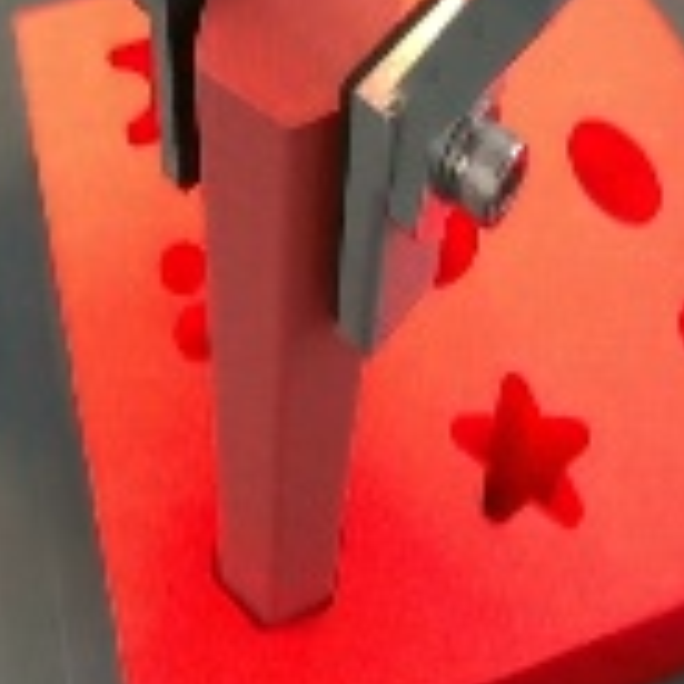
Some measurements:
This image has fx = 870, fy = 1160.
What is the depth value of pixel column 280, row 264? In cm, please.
About 13.3 centimeters
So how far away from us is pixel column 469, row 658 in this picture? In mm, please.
About 212 millimeters
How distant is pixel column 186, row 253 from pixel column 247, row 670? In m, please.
About 0.107 meters
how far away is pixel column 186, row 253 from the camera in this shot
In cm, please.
About 27.1 centimeters
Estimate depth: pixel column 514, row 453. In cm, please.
About 26.5 centimeters
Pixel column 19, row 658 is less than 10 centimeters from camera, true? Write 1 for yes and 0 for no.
0
